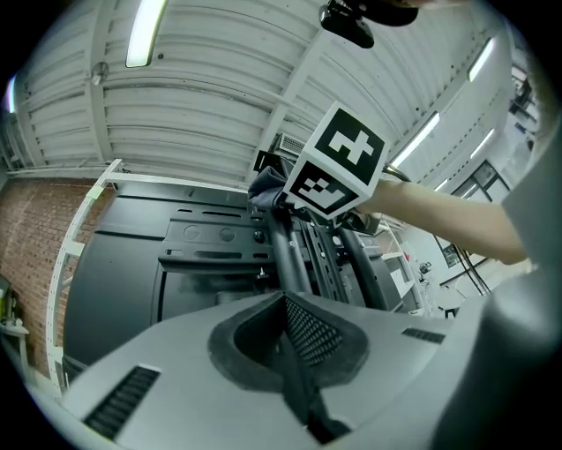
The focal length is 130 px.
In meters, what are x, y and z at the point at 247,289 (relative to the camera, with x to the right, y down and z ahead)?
(-0.073, 0.141, 0.267)

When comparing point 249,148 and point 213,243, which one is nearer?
point 213,243

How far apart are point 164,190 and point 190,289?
1.150ft

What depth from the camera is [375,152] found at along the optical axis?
0.289 ft

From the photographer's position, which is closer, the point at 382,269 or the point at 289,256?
the point at 289,256

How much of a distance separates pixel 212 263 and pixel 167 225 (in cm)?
20.6

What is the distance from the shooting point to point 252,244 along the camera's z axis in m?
0.26

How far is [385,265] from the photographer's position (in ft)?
1.84

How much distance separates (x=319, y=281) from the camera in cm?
26.5

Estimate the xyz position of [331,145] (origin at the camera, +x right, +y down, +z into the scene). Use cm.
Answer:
(3.8, -6.0, 8.8)

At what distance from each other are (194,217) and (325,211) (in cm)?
24.3

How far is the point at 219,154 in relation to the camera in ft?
4.83

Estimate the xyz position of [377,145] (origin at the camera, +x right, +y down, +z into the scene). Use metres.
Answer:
(0.080, -0.067, 0.087)

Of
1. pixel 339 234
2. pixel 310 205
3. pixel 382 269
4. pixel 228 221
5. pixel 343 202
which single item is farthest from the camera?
pixel 382 269

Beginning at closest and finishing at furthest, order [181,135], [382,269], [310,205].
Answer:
[310,205] < [382,269] < [181,135]

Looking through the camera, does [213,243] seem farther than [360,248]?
No

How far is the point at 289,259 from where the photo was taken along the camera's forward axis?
215mm

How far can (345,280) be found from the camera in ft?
1.19

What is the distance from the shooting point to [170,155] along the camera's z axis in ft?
4.23

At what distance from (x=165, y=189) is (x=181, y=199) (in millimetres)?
92

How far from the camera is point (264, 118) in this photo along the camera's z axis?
4.031 ft

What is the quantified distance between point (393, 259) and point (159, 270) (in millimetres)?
2406

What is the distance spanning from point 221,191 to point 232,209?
11.2cm
